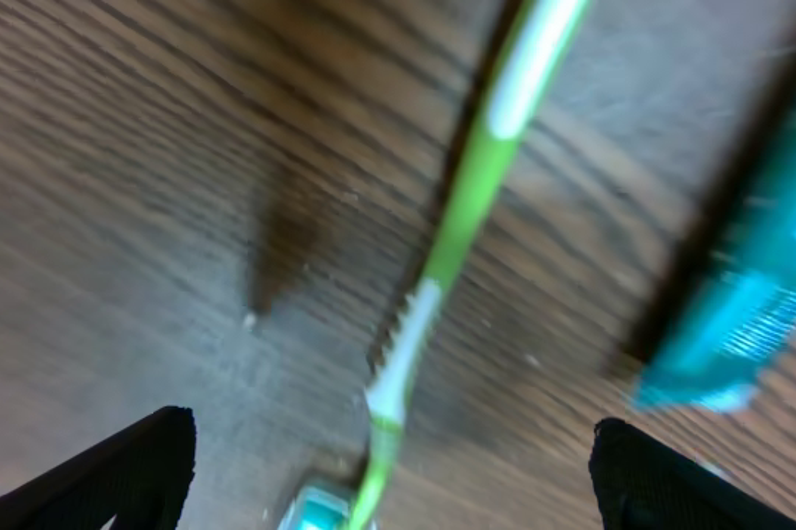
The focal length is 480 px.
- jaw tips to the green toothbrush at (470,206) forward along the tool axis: 0.017 m
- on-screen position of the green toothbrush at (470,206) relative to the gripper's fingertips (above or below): above
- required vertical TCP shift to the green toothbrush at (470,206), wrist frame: 0.042 m up
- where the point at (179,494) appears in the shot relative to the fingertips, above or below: below
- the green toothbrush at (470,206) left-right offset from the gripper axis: 0.016 m right
